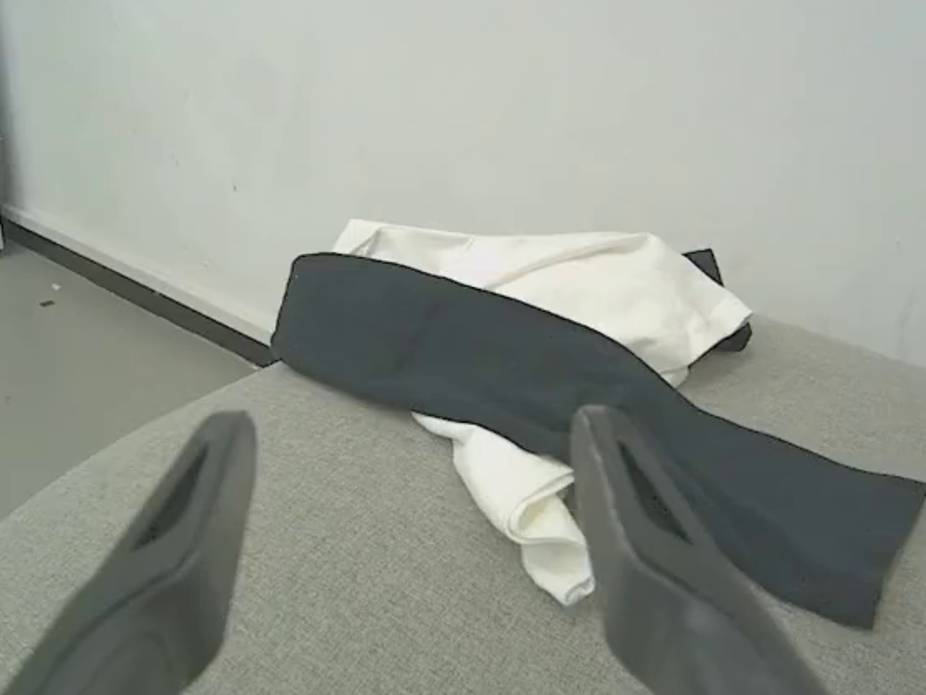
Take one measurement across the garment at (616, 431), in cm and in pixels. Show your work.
True span ≈ 33.6 cm
Endpoints: (288, 279), (893, 560)
Span in pixels = sqrt((893 - 288)^2 + (560 - 279)^2) = 667 px
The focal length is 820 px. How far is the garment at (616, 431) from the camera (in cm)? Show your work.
Distance from the camera = focal length * true span / span in pixels = 820 * 33.6 / 667 = 41.3 cm
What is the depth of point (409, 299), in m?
0.448
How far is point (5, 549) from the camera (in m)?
0.351
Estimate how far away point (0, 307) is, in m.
1.290
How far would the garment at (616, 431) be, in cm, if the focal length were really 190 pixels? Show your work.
Distance from the camera = focal length * true span / span in pixels = 190 * 33.6 / 667 = 9.6 cm
